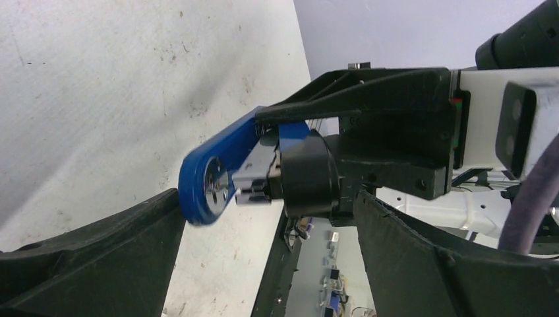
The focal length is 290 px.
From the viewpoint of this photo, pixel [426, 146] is 7 inches away.
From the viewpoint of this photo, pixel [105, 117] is 7 inches away.
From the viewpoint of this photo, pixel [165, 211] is 5 inches away.
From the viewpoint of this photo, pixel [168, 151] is 9 inches away.
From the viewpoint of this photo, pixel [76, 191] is 7 inches away.
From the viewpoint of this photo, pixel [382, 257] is 4 inches away.
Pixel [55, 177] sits 6 inches from the camera.
